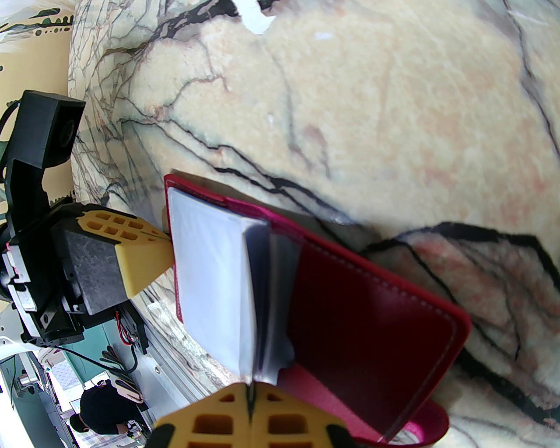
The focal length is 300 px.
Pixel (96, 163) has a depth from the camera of 0.30 metres.
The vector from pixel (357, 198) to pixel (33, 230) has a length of 0.16 metres.
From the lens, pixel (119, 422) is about 1.98 metres away.
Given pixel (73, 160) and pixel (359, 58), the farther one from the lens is pixel (73, 160).
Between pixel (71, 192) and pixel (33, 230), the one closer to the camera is pixel (33, 230).
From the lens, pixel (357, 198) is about 0.08 metres away.
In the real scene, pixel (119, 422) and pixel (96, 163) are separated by 2.70 metres, point to point.
